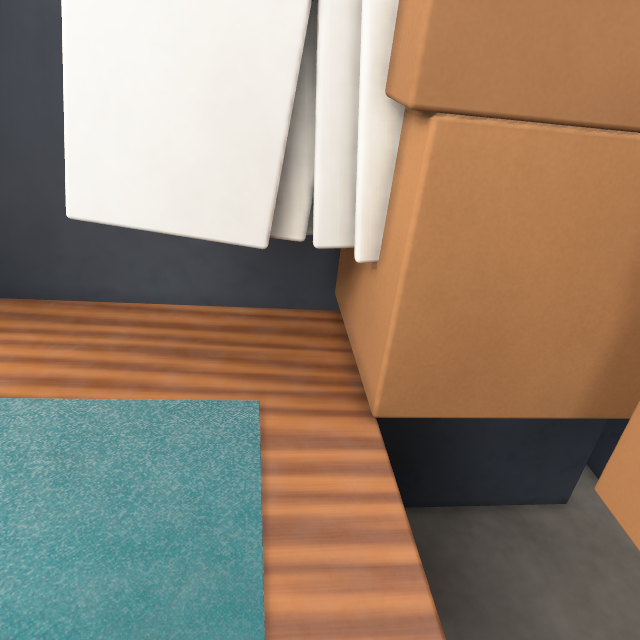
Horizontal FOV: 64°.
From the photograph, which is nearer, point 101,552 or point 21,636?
point 21,636

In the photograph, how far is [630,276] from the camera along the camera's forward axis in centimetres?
70.6

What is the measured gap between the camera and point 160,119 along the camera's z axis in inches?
26.62

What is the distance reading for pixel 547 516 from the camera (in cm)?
161.0

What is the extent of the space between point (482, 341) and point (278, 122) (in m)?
0.42

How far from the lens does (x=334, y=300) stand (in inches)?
46.68

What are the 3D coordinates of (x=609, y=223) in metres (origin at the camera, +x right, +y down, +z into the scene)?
(0.372, -0.124, 0.661)

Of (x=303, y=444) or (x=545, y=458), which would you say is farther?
(x=545, y=458)

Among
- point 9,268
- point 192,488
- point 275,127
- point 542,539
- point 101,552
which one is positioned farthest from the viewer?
point 542,539

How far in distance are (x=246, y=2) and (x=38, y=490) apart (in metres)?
0.63

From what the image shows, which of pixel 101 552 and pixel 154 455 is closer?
pixel 101 552

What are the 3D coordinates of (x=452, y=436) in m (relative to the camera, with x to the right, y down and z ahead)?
(0.374, 0.329, 1.448)

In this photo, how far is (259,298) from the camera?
1161mm

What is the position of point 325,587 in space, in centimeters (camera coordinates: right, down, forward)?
(0.6, 28.1, 54.0)

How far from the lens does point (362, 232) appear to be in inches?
29.57

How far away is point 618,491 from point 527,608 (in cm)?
87.9

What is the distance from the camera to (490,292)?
27.26 inches

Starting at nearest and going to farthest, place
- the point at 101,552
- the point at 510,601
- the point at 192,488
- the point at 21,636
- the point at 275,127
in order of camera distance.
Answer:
1. the point at 21,636
2. the point at 101,552
3. the point at 192,488
4. the point at 275,127
5. the point at 510,601

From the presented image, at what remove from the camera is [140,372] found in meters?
0.82

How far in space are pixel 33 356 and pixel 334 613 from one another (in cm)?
62.0

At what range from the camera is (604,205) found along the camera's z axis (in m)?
0.65

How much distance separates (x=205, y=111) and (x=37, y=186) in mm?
498

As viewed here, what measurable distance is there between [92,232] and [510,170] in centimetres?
81.2
